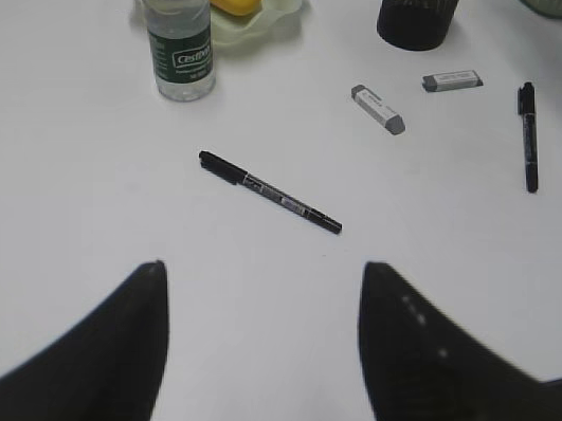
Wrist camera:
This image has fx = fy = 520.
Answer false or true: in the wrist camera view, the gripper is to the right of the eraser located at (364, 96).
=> false
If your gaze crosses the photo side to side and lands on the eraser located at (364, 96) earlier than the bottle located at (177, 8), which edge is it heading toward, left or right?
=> left
